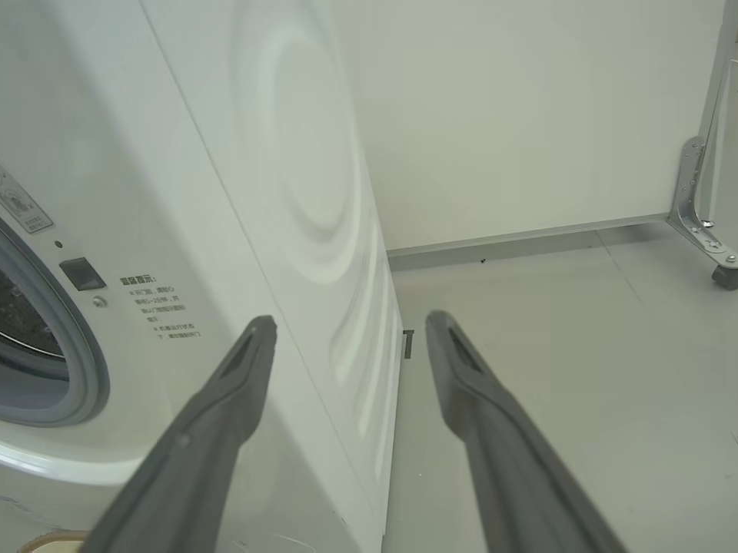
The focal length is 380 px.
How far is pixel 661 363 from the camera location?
60.5 centimetres

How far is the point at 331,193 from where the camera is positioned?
402 millimetres

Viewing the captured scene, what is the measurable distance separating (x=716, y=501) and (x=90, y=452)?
709 mm

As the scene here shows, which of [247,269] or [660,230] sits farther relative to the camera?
[660,230]

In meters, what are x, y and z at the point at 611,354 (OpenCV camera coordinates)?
(0.397, 0.128, 0.638)

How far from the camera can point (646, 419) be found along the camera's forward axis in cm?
54.0

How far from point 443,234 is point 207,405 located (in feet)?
2.688

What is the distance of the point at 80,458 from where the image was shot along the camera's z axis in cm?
39.6

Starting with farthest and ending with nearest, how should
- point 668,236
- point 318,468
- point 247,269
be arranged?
point 668,236, point 318,468, point 247,269

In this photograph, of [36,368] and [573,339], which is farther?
[573,339]

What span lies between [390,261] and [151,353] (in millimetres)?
797

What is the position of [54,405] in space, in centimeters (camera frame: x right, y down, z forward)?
(-30.0, 12.3, 34.3)

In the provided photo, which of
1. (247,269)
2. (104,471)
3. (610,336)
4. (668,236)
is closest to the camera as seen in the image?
(247,269)

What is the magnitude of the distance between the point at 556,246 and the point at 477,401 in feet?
3.028

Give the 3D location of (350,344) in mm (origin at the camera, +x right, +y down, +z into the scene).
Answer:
(-21, 74, 418)

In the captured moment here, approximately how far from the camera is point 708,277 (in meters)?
0.723

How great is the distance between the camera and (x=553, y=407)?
58.5cm

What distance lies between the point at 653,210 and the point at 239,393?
3.127 feet

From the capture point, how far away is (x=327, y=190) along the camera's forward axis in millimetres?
387

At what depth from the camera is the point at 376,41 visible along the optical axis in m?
0.653

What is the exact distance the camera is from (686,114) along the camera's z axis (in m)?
0.689

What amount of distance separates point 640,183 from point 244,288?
838 mm

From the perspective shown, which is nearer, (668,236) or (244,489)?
(244,489)
